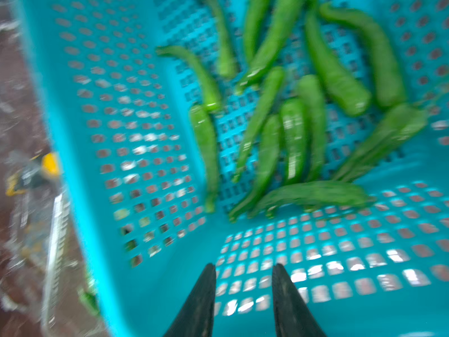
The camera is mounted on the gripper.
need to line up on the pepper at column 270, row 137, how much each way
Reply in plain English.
Shift it 2.3cm to the right and 3.5cm up.
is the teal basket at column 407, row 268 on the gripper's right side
yes
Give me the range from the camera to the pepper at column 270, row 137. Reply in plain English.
It's roughly 16.3cm from the lens.
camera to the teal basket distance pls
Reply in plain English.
It's roughly 9.4cm from the lens.
